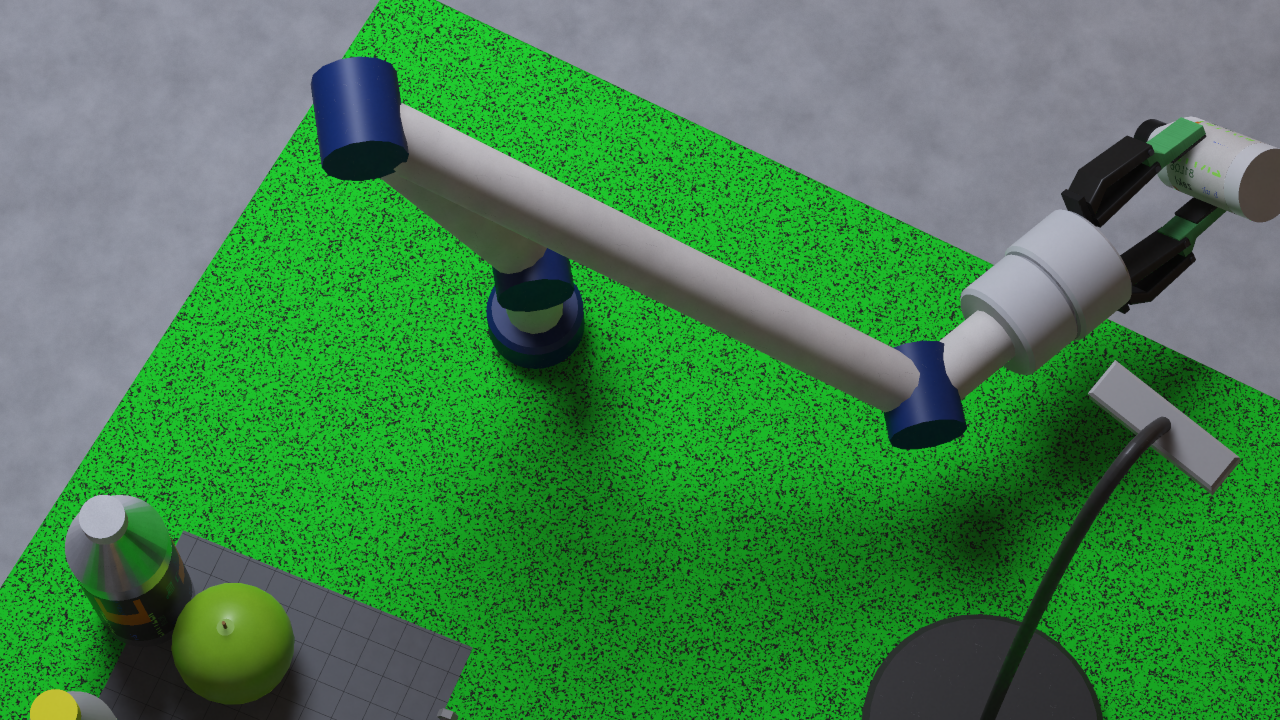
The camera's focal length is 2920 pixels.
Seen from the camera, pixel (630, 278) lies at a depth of 6 ft.
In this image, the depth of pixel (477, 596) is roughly 7 ft.
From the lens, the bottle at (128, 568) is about 6 ft away.
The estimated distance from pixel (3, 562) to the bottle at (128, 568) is 4 ft.
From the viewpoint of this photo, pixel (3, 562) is 10 ft away.
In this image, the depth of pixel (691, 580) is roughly 7 ft.
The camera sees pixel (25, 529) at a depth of 10 ft.
